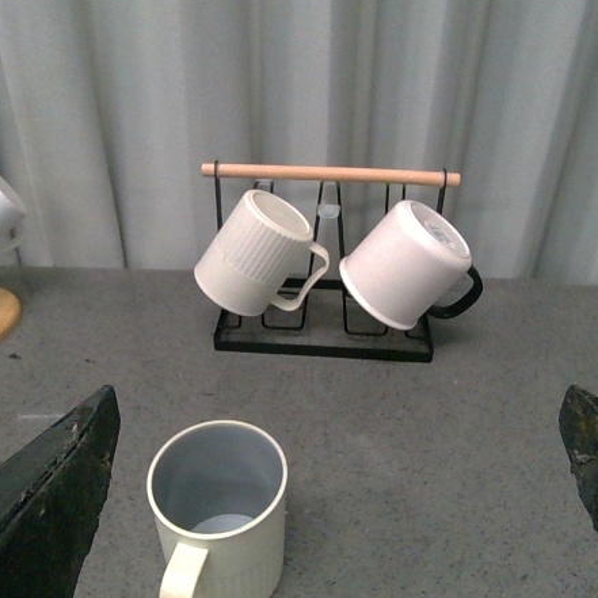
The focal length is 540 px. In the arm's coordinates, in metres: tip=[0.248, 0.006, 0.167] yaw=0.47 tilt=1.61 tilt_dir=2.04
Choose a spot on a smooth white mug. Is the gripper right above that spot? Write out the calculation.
Smooth white mug: at (414, 255)
Where the gripper would land: below the picture
Offset right in the picture ≈ 0.097 m
Offset up in the picture ≈ 0.337 m
Picture right, in the arm's axes = (cos(yaw), sin(yaw)) = (cos(0.47), sin(0.47)) = (0.892, 0.453)
Picture up, in the arm's axes = (-sin(yaw), cos(yaw)) = (-0.453, 0.892)
Move = offset right × picture right + offset up × picture up = 0.097 × (0.892, 0.453) + 0.337 × (-0.453, 0.892) = (-0.066, 0.345) m
Goal = tip + move = (0.248, 0.006) + (-0.066, 0.345) = (0.182, 0.351) m
Length of the move = √((-0.066)² + 0.345²) = 0.351 m
Lined up (within 0.02 m)? 0.351 ≥ 0.02, so no
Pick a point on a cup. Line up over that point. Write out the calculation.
Cup: at (263, 239)
Where the gripper would land: below the picture
Offset right in the picture ≈ -0.031 m
Offset up in the picture ≈ 0.357 m
Picture right, in the arm's axes = (cos(yaw), sin(yaw)) = (cos(0.47), sin(0.47)) = (0.892, 0.453)
Picture up, in the arm's axes = (-sin(yaw), cos(yaw)) = (-0.453, 0.892)
Move = offset right × picture right + offset up × picture up = -0.031 × (0.892, 0.453) + 0.357 × (-0.453, 0.892) = (-0.189, 0.304) m
Goal = tip + move = (0.248, 0.006) + (-0.189, 0.304) = (0.059, 0.310) m
Length of the move = √((-0.189)² + 0.304²) = 0.358 m
Lined up before moving (within 0.02 m)? 0.358 ≥ 0.02, so no
